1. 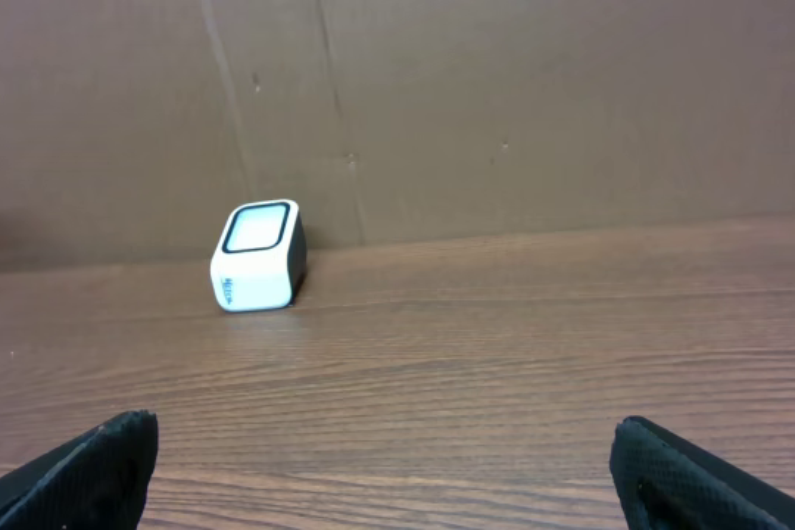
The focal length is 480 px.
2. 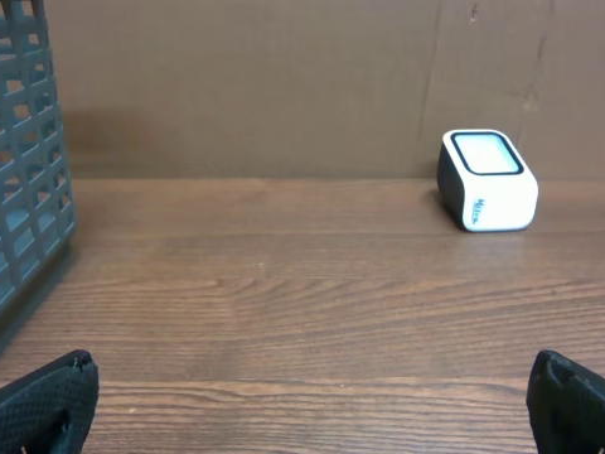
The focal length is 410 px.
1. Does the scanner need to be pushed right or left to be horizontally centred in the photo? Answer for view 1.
right
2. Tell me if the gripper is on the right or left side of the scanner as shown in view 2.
left
